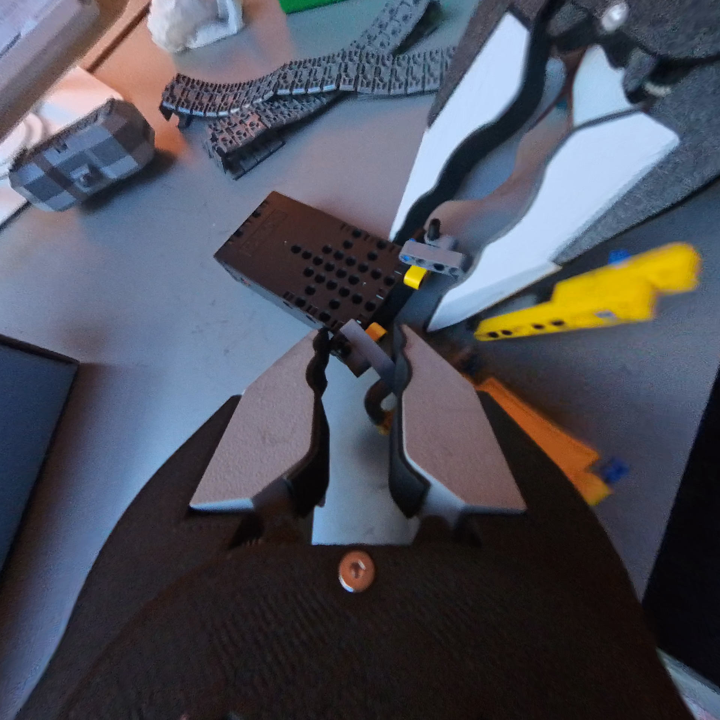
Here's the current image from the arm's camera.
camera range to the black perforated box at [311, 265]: 0.16 metres
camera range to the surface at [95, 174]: 0.23 metres
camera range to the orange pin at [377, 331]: 0.14 metres
